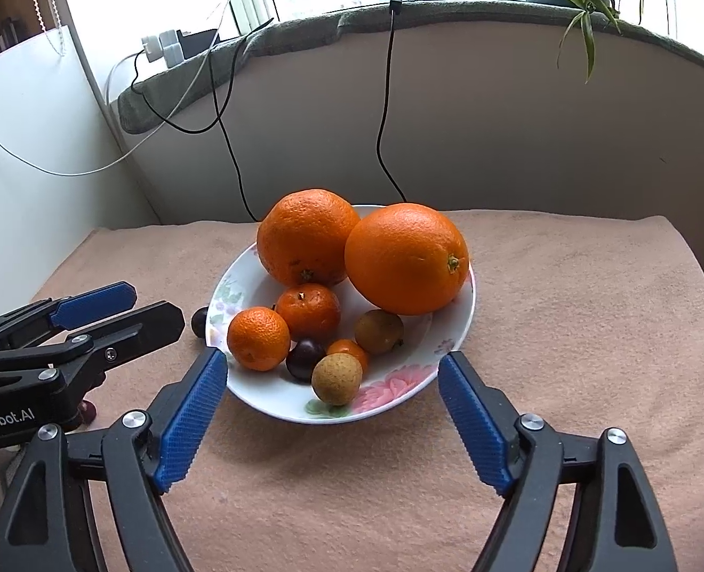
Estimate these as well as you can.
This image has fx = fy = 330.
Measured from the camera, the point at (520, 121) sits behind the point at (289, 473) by 6.5 inches.
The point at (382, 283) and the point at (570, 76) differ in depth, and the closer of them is the point at (382, 283).
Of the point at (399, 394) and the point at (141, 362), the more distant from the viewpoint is the point at (141, 362).
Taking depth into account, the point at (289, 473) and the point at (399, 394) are 3.1 inches apart.
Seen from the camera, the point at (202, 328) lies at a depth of 9.1 inches.
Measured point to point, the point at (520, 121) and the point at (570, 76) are 3.8 inches apart.
